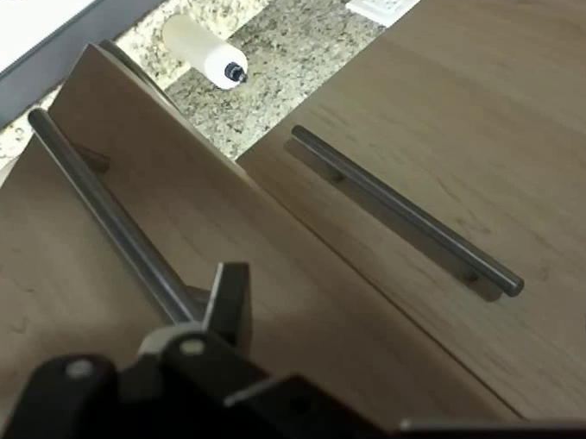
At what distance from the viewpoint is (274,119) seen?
0.954m

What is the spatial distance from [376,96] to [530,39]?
0.384ft

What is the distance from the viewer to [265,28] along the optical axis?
1.090 m

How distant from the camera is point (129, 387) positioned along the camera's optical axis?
4.38 inches

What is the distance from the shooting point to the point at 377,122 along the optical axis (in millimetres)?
466

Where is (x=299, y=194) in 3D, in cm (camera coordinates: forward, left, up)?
(45.9, -0.5, 1.8)

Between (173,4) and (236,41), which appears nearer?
(173,4)

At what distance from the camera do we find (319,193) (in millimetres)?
451

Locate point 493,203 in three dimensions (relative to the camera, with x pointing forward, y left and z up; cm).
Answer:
(39.1, -12.5, 1.0)

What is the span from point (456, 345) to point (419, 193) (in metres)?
0.108

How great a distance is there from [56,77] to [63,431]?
1.014 m

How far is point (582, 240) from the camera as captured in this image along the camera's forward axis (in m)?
0.358

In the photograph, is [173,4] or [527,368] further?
[173,4]

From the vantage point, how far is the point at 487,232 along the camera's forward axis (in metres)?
0.382

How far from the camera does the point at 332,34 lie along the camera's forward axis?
1.017 metres

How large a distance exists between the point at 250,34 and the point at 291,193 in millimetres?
703

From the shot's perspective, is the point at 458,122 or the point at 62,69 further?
the point at 62,69

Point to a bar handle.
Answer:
(114,219)
